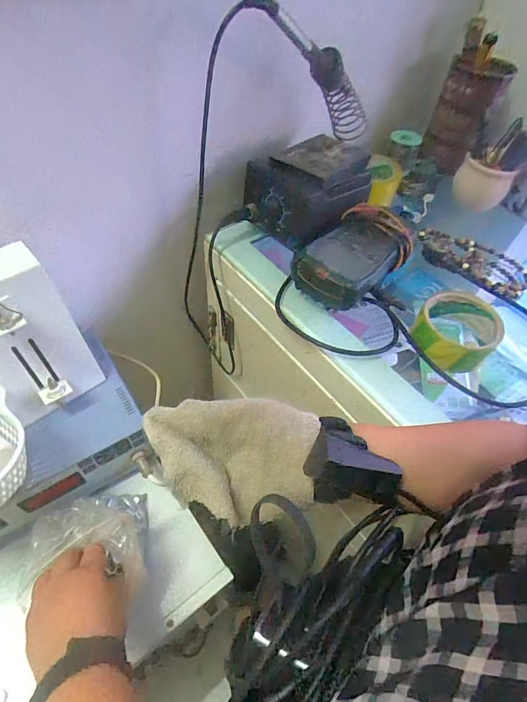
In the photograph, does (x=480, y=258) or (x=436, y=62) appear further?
(x=436, y=62)

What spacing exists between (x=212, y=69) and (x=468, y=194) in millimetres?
450

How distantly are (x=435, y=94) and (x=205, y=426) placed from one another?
0.85 metres

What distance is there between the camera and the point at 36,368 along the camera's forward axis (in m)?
0.43

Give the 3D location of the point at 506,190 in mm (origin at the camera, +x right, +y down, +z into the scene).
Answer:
(395, -262, 627)

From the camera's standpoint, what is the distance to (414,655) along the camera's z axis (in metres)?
0.19

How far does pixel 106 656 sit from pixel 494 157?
32.14 inches

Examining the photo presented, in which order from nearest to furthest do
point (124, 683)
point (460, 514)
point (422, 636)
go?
point (422, 636)
point (460, 514)
point (124, 683)

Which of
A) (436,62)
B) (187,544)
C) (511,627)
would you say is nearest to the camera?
(511,627)

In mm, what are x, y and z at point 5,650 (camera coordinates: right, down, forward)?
(-265, 307, 394)

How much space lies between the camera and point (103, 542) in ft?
1.31

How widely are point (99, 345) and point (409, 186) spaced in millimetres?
568

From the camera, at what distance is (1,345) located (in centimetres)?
39.5

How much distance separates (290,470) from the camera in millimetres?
319

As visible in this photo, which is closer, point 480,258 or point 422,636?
point 422,636

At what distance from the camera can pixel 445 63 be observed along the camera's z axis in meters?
0.73

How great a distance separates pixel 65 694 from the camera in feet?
0.86

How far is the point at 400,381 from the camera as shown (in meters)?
0.43

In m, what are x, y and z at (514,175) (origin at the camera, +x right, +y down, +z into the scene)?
(0.400, -0.279, 0.612)

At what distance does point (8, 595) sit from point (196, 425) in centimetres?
31.5

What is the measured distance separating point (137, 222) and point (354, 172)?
1.032ft

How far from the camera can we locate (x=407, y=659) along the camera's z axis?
19.1cm

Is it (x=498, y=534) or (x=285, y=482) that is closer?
(x=498, y=534)
